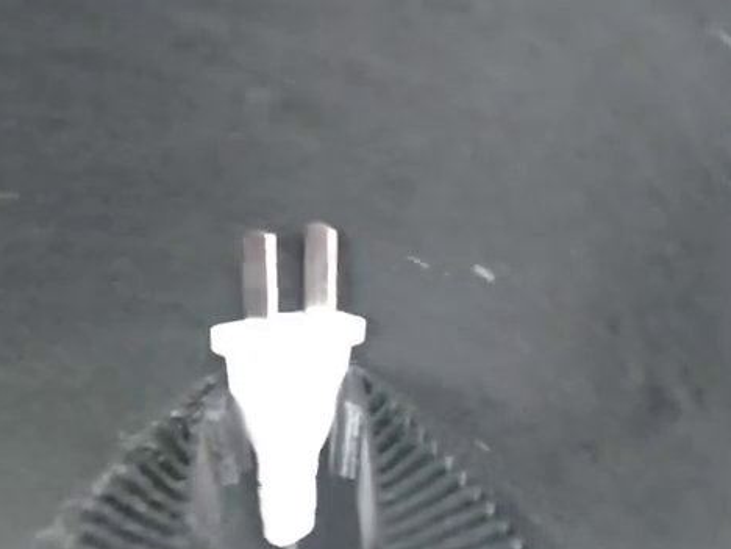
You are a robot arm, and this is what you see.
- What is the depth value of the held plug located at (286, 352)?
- 115 mm
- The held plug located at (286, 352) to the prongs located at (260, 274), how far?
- 14 mm
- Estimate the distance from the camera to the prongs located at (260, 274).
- 120 mm
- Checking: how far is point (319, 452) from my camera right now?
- 125 mm
